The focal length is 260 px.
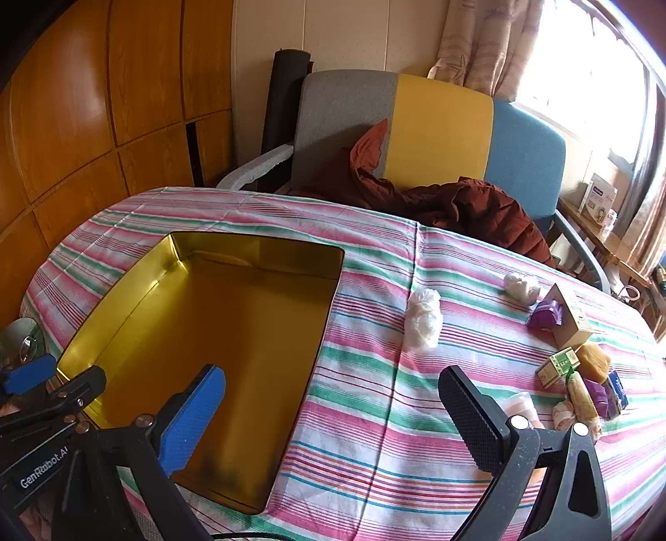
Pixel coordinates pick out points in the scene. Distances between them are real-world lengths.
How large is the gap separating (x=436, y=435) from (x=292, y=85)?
1.234m

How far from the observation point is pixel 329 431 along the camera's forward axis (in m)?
0.192

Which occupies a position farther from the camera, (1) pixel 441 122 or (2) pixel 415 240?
(1) pixel 441 122

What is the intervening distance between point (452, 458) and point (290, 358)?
184 millimetres

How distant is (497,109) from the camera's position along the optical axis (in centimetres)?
62.1

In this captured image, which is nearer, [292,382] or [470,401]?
[470,401]

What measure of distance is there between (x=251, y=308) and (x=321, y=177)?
2.106 feet

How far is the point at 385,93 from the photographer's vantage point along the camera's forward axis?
2.375ft

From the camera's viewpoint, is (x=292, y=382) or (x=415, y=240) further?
(x=415, y=240)

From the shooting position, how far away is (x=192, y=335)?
258 millimetres

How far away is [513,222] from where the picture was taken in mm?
510

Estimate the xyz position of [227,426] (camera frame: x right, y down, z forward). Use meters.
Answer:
(-0.092, 0.121, 0.191)

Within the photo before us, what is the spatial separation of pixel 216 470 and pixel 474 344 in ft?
0.977

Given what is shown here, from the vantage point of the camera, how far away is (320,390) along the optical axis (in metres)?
0.220

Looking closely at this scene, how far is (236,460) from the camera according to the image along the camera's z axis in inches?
6.68

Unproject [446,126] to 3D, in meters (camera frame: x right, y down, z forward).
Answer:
(0.418, -0.596, 0.719)

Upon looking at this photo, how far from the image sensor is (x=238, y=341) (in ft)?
0.845

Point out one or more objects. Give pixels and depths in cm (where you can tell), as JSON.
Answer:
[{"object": "rust-red padded jacket", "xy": [466, 207], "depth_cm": 55.6}, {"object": "small green printed box", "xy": [557, 366]}, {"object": "tilted beige cardboard box", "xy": [570, 320]}, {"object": "yellow-brown sponge-like block", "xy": [596, 361]}, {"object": "wide rectangular gold-coloured metal tin", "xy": [217, 333], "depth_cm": 26.3}, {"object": "smaller white wad", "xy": [520, 286], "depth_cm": 31.0}]
